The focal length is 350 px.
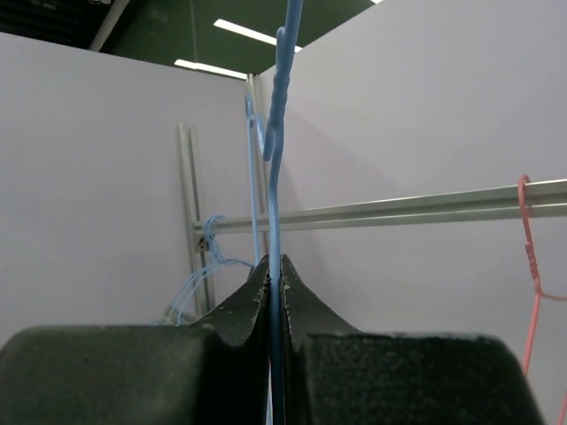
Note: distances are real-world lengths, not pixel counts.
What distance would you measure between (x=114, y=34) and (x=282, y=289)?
428.7 centimetres

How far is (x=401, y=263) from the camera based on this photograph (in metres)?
0.75

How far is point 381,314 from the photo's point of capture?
803 millimetres

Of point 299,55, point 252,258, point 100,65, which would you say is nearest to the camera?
point 100,65

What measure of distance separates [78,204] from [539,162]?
87.8 cm

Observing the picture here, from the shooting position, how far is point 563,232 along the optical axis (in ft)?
1.75

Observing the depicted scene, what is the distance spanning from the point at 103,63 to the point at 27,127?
0.23m

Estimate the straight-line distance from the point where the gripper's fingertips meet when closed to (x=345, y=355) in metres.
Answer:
0.12

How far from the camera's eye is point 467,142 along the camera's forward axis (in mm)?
624

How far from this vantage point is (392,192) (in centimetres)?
74.8

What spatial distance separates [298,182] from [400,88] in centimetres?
36.8

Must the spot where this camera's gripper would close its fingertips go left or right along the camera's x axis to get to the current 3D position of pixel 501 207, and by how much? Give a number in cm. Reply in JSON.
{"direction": "right", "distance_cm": 20.1}

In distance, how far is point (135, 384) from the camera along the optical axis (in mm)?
31

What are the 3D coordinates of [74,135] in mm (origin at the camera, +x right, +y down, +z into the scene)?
(-455, -174, 750)

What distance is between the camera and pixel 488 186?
1.989ft

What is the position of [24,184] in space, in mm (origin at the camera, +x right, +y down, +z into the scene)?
(-519, -62, 687)

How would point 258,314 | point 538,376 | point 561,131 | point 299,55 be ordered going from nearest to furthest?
point 258,314 → point 561,131 → point 538,376 → point 299,55

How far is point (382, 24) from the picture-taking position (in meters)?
0.73

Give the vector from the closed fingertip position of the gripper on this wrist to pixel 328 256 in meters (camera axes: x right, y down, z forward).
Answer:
(0.121, 0.087, 0.763)

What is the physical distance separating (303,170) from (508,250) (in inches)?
20.42

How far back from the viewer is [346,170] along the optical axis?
0.84m

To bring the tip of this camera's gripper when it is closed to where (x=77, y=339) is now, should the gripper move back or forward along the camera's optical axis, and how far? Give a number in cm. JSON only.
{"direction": "back", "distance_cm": 11.5}

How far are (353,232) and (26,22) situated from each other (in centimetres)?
350.5

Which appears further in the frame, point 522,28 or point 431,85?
point 431,85

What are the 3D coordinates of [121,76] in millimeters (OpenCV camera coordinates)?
(-386, -331, 820)

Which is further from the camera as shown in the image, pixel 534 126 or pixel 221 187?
pixel 221 187

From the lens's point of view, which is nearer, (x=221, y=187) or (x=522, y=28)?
(x=522, y=28)
